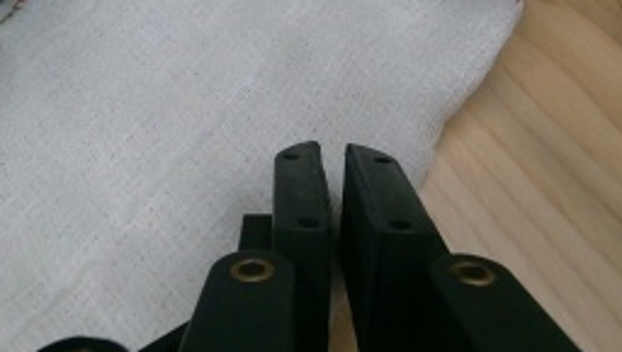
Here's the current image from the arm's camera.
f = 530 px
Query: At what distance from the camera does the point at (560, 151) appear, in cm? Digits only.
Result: 12.8
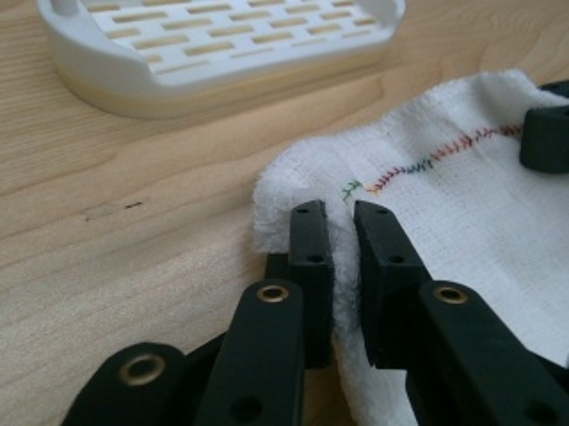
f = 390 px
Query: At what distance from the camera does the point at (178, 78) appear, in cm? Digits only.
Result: 13.5
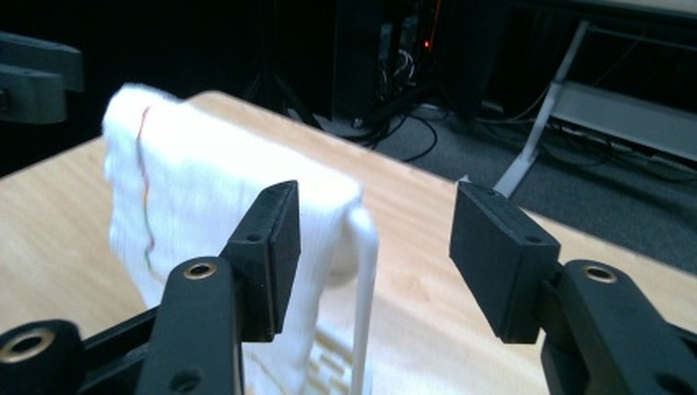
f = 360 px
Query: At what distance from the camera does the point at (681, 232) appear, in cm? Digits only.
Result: 129.6
